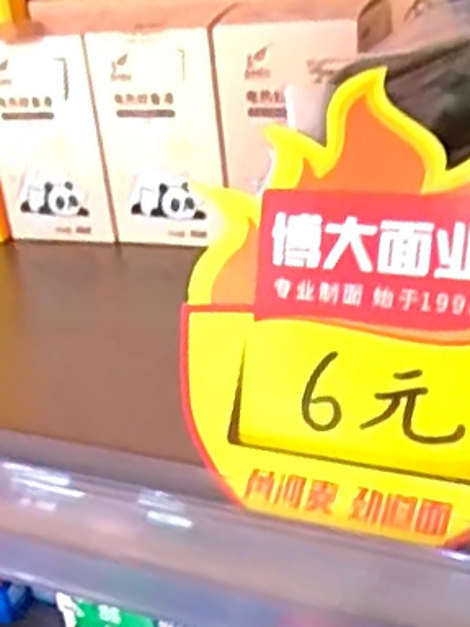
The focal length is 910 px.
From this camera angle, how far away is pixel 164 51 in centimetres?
43.6

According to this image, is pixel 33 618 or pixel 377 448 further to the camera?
pixel 33 618

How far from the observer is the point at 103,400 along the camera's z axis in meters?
0.52

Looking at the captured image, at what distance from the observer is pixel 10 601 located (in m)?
0.76

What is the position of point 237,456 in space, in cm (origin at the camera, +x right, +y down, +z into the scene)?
(0.1, 4.5, 28.3)

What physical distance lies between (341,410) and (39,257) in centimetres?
28.7

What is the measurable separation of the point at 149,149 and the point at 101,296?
0.09 metres

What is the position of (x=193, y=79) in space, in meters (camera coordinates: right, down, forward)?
(-0.020, -0.108, 0.437)

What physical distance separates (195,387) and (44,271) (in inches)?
9.88

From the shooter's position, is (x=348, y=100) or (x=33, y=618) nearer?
(x=348, y=100)

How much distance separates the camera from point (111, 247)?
19.66 inches

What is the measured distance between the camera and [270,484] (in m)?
0.27

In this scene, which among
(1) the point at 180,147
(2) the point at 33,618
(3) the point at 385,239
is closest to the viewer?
(3) the point at 385,239

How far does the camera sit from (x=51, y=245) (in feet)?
1.68

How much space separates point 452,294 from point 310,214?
0.05 m

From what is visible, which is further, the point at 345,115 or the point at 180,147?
the point at 180,147

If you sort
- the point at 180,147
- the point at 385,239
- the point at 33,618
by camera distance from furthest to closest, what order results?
the point at 33,618 > the point at 180,147 > the point at 385,239

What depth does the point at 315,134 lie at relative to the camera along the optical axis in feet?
0.91

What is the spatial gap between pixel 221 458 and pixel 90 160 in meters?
0.24

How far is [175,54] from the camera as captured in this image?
43.4 centimetres

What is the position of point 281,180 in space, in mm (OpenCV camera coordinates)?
(14, -39, 281)

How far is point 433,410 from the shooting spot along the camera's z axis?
26.7 centimetres
